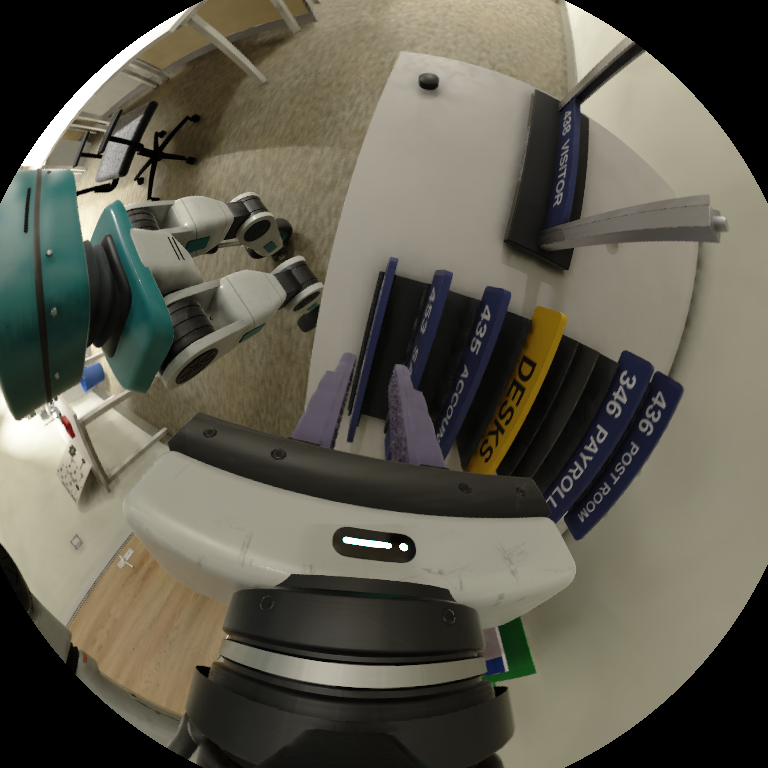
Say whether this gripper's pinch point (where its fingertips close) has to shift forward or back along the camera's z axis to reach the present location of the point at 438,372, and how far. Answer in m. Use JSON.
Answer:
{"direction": "forward", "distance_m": 0.110}

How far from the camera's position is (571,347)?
20.7 centimetres

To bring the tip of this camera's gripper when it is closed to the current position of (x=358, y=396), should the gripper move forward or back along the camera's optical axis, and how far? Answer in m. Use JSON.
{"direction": "forward", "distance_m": 0.077}

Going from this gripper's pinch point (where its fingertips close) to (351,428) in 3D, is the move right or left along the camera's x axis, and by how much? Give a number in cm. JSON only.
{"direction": "left", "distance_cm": 3.0}

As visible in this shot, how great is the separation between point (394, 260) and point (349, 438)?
210mm

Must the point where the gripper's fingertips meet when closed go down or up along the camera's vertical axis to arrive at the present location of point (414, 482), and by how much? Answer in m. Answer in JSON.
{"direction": "down", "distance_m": 0.039}

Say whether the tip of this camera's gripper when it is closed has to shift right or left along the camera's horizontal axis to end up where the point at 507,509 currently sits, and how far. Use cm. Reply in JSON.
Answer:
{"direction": "right", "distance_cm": 4.8}

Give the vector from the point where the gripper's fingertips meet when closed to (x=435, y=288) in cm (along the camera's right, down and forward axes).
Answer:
(5.9, -8.2, 2.3)

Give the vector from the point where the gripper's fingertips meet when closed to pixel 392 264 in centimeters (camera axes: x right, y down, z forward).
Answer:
(1.7, -10.5, 1.9)

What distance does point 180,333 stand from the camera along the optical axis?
301 millimetres

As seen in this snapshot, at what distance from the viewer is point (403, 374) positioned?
18.5 centimetres

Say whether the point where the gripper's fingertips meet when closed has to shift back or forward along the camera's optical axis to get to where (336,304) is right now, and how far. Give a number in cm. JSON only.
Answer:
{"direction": "forward", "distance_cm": 9.4}

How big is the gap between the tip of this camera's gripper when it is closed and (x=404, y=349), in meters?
0.114

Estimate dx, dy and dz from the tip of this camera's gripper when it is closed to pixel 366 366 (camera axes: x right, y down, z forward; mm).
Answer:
(-9, -9, 62)

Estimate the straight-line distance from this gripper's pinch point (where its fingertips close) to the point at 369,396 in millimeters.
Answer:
137

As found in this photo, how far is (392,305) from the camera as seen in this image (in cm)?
29.2

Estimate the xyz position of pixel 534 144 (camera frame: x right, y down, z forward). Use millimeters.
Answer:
(184, -292, 173)

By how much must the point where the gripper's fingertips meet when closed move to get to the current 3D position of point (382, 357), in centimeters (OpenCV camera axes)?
(0.7, -2.4, 11.1)
